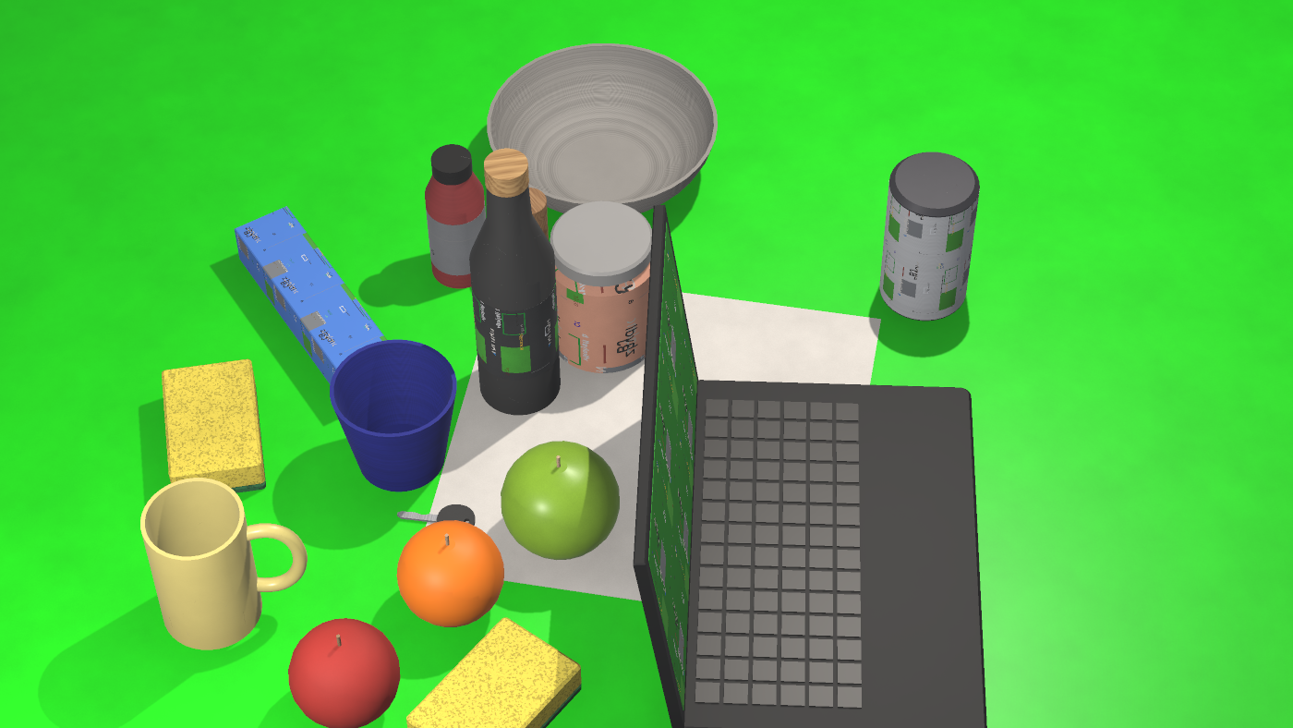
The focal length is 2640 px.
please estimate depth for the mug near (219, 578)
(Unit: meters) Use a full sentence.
As far as I can tell, the mug near (219, 578) is 1.75 m from the camera.
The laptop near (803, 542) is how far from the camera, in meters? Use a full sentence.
Measured from the camera, the laptop near (803, 542) is 1.85 m away.
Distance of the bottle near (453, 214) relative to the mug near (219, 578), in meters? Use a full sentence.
Taking depth into account, the mug near (219, 578) and the bottle near (453, 214) are 0.36 m apart.
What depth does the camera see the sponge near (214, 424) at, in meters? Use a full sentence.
The distance between the camera and the sponge near (214, 424) comes out to 1.90 m.
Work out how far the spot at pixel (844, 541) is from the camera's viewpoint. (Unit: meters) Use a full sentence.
As far as I can tell, the spot at pixel (844, 541) is 1.85 m from the camera.
